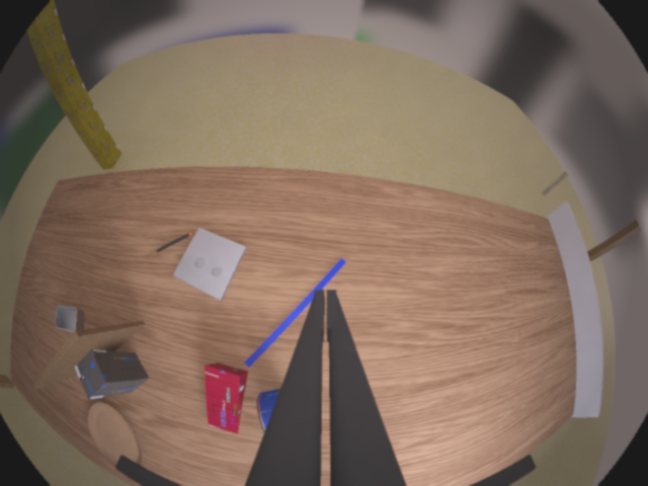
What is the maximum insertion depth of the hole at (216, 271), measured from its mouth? approximately 0.6 centimeters
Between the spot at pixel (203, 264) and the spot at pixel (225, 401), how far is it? approximately 21.9 centimeters
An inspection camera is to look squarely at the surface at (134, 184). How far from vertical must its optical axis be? approximately 0 deg
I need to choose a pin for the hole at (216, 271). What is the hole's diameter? approximately 1.8 centimeters
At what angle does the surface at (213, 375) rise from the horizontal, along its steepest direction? approximately 26 deg
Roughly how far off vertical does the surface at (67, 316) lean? approximately 88 deg
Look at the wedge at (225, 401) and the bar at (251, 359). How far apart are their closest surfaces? approximately 0.6 centimeters
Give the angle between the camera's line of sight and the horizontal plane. approximately 64 deg
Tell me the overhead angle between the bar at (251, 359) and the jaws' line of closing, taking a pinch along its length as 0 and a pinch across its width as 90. approximately 50 deg
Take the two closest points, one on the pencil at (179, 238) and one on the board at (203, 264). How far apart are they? approximately 0.7 centimeters
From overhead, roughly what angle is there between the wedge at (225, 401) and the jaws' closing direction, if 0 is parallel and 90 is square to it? approximately 81 deg
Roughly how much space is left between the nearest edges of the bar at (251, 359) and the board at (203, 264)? approximately 9.3 centimeters
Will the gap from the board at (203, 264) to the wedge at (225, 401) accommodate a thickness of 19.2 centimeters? no
